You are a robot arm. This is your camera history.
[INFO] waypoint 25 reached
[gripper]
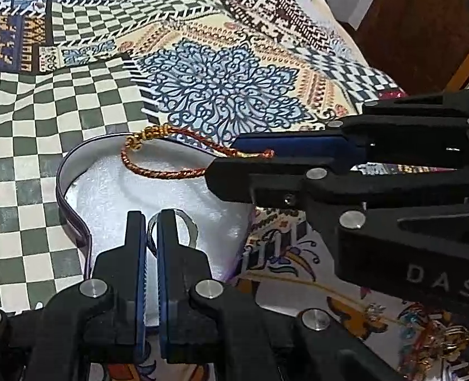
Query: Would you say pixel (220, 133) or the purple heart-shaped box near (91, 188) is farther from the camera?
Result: Pixel (220, 133).
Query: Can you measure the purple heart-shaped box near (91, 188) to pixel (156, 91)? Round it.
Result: ~4in.
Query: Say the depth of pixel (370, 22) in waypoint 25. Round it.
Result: ~74in.
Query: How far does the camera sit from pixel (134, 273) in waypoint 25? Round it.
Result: ~3in.
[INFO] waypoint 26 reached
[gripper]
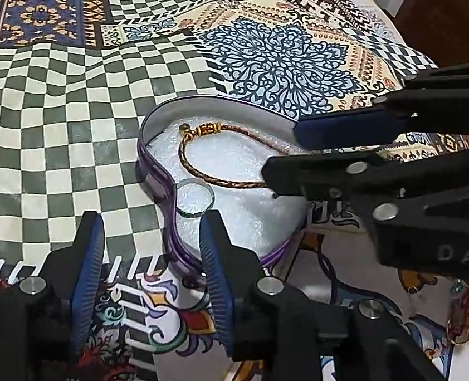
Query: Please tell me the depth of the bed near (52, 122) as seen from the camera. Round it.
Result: ~7in.
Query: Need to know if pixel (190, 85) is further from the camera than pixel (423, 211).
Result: Yes.
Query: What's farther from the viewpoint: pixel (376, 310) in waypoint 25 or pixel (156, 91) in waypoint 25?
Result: Pixel (156, 91) in waypoint 25.
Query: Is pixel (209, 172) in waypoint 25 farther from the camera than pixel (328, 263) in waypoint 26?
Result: No.
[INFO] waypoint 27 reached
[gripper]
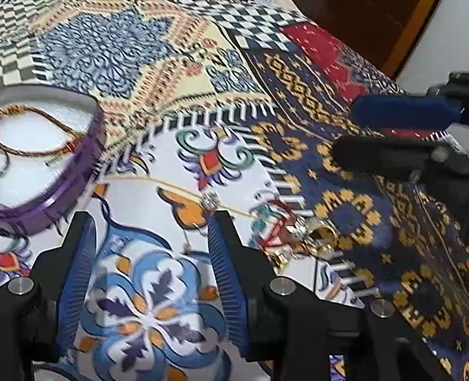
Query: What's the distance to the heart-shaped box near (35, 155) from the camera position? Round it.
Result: ~7in.
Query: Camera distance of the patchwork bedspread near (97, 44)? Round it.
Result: ~10in.
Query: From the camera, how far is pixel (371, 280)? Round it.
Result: ~7in.
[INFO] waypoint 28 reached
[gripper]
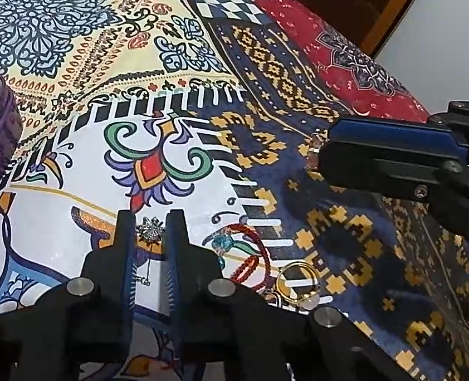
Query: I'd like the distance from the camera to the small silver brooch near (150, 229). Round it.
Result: ~5in.
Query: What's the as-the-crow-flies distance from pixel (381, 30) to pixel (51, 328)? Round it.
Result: ~52in.
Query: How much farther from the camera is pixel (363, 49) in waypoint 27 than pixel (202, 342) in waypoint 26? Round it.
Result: 65in.
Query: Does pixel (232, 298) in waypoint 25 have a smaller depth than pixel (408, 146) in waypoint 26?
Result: Yes.
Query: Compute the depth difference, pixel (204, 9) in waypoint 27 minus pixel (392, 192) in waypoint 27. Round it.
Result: ~4in.
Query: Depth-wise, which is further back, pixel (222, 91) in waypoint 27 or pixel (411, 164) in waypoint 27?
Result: Pixel (222, 91) in waypoint 27.
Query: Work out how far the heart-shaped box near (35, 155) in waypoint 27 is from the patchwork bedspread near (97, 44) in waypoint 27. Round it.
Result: ~5in.
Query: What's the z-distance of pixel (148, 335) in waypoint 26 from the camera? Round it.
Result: ~6in.
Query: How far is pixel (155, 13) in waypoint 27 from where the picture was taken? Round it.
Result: ~12in.
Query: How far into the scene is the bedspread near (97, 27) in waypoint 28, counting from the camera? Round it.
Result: ~7in.
